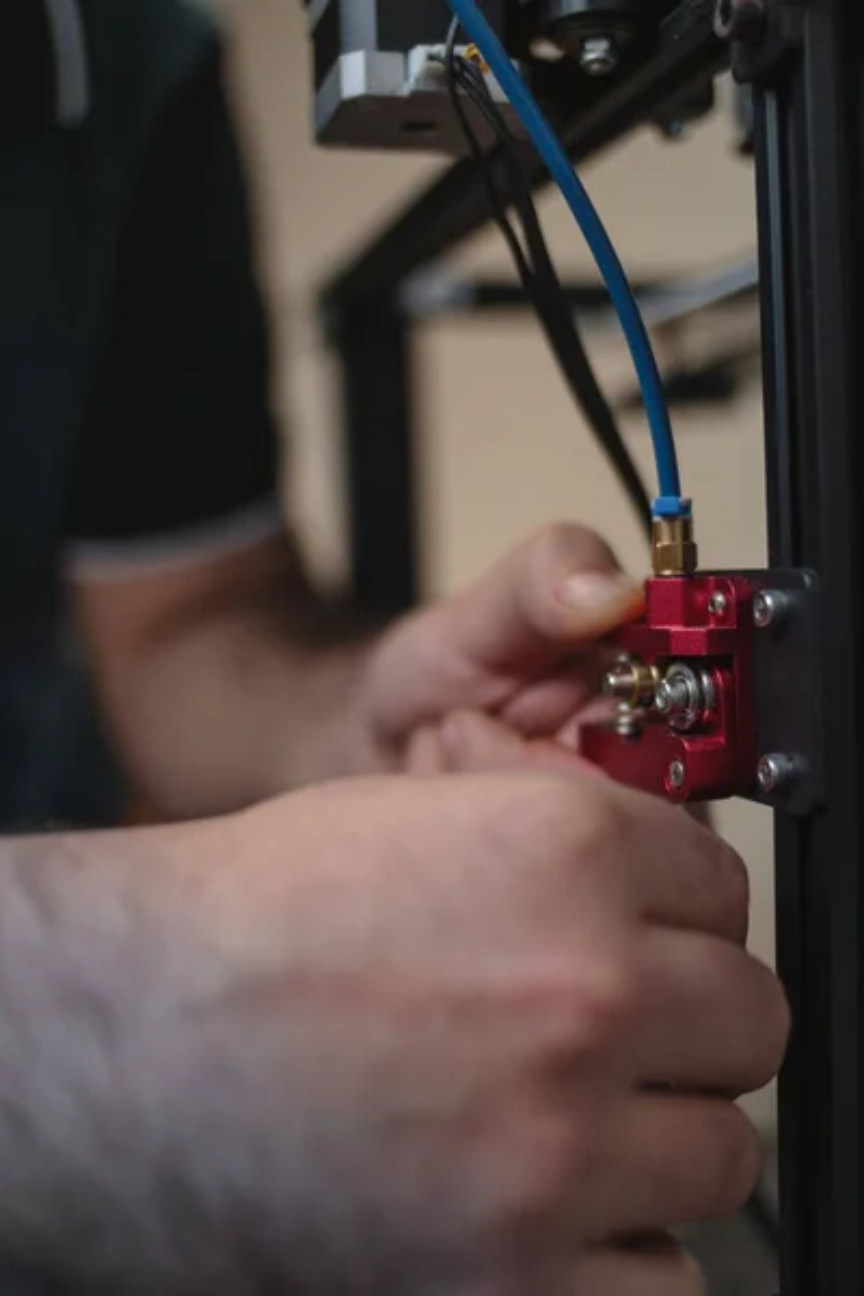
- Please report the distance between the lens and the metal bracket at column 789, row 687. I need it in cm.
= 37.9
